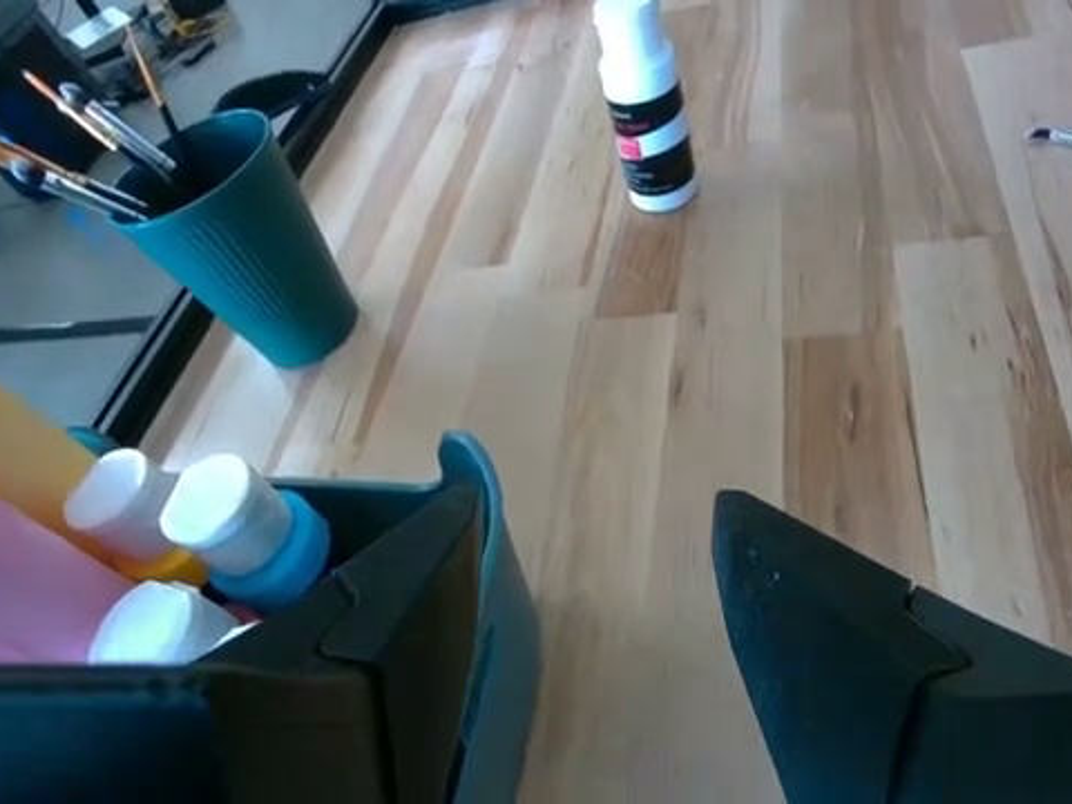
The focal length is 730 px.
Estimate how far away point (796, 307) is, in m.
0.298
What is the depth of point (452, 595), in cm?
8.2
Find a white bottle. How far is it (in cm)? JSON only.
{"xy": [637, 79], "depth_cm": 30.9}
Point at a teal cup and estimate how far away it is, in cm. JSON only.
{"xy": [235, 244], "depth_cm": 30.8}
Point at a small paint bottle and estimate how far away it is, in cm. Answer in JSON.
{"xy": [242, 523], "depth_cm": 18.5}
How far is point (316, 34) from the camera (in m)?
3.197
